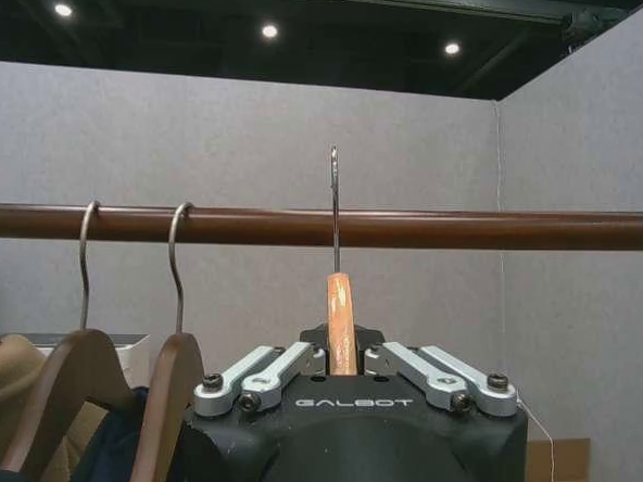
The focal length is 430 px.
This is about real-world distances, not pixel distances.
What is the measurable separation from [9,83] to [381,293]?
1228mm

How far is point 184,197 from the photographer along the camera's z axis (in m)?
1.315

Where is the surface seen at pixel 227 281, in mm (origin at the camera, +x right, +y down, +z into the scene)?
(-293, 128, 1335)

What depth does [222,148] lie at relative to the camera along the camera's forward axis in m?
1.305

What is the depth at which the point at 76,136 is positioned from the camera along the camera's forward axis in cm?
122.8

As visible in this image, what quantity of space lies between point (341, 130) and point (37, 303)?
106.7cm

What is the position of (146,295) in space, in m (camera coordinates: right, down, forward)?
(-0.538, 0.169, 1.304)

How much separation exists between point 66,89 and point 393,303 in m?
1.131

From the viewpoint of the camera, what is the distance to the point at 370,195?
1.367m

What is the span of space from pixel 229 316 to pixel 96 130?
0.679 meters

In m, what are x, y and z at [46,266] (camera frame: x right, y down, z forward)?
(-0.832, 0.077, 1.277)

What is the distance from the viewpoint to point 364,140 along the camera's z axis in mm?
1366

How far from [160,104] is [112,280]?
0.552 metres

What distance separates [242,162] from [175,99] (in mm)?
267

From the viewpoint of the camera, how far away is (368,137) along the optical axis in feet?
4.481

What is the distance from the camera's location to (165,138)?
1.267 metres

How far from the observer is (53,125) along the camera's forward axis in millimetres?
1220

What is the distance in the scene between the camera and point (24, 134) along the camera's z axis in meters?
1.205
